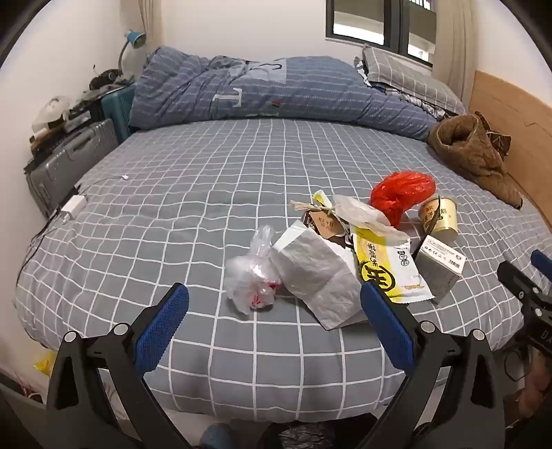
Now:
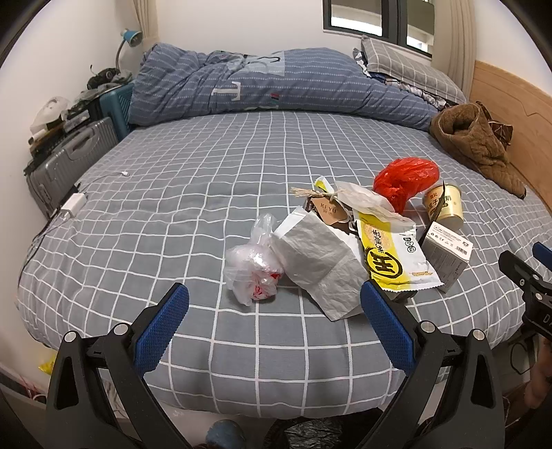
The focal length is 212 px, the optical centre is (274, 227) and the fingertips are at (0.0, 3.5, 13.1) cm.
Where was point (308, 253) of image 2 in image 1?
[305, 266]
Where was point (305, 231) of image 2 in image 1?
[303, 246]
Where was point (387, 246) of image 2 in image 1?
[381, 259]
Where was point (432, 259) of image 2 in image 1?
[425, 272]
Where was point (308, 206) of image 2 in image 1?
[306, 220]
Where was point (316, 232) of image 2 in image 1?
[314, 247]
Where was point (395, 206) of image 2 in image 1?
[390, 219]
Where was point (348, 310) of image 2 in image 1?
[342, 320]
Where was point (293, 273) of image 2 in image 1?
[290, 284]
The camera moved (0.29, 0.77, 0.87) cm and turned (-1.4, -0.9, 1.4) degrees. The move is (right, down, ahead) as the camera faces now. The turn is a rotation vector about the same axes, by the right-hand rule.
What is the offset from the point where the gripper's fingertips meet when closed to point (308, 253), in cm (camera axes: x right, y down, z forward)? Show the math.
Match in image 1: (305, 266)
Lens distortion: small
Without the rotation = (305, 266) rotated by (1.4, 0.9, -1.4) degrees = (309, 260)
Parallax in y = 260 - 253 = 7 px, too small to triangulate
Depth by eye ~ 18.6 cm
Right of the camera = (x - centre x) * depth / focal length = (308 - 274) * 18.6 / 212 = 3.0 cm
Down from the camera = (y - centre y) * depth / focal length = (253 - 227) * 18.6 / 212 = 2.3 cm
From the fingertips = (right, down, depth) - fingertips = (3.0, 2.3, 18.6) - (0.0, 3.5, 13.1) = (3.0, -1.2, 5.5) cm
If I closed now, would that point be between the fingertips? no
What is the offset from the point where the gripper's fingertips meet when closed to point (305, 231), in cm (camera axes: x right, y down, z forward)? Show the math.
Match in image 1: (303, 246)
Lens distortion: small
Without the rotation = (303, 246) rotated by (1.4, 0.9, -1.4) degrees = (307, 240)
Parallax in y = 240 - 231 = 9 px, too small to triangulate
Depth by eye ~ 18.2 cm
Right of the camera = (x - centre x) * depth / focal length = (305 - 274) * 18.2 / 212 = 2.7 cm
Down from the camera = (y - centre y) * depth / focal length = (231 - 227) * 18.2 / 212 = 0.3 cm
From the fingertips = (right, down, depth) - fingertips = (2.7, 0.3, 18.2) - (0.0, 3.5, 13.1) = (2.7, -3.2, 5.1) cm
If I closed now, would that point be between the fingertips? no
